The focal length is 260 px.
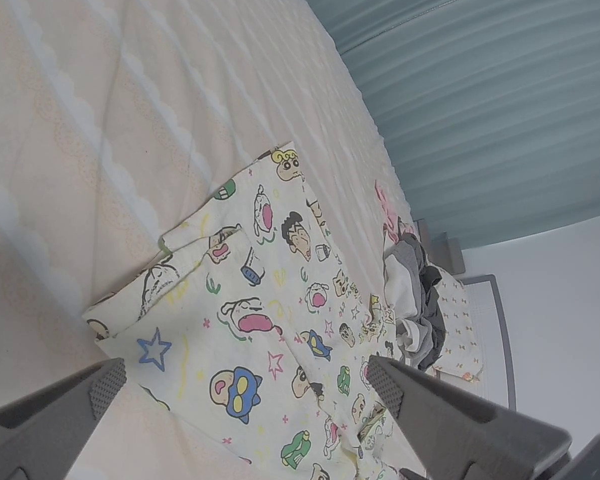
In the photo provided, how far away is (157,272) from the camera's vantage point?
5.54 inches

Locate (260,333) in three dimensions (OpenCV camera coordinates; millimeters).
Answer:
(-32, 81, 215)

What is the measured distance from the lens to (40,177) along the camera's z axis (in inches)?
3.93

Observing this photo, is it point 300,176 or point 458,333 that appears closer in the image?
point 300,176

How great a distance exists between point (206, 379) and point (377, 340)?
16.77 inches

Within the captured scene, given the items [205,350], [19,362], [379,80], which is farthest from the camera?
[379,80]

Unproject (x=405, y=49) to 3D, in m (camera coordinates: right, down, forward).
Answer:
(0.589, -0.962, 1.148)

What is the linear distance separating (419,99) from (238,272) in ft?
5.091

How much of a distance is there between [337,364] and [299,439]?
138 millimetres

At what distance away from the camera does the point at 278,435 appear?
8.24 inches

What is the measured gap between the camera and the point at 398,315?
2.136ft

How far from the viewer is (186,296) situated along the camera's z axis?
15.7 cm

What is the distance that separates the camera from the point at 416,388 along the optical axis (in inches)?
2.83

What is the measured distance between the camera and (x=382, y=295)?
0.632m

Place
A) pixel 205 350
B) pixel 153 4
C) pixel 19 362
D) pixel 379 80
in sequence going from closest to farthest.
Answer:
pixel 19 362 < pixel 205 350 < pixel 153 4 < pixel 379 80

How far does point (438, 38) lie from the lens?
3.500 feet

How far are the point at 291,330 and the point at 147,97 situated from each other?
0.271m

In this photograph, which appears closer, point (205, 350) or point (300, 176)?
point (205, 350)

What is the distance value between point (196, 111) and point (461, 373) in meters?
1.658

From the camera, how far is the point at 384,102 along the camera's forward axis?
1.375 metres

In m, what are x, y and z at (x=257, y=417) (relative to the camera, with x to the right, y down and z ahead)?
(-0.030, 0.148, 0.191)

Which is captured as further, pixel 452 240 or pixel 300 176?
pixel 452 240

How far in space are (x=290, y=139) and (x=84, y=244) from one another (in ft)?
1.094
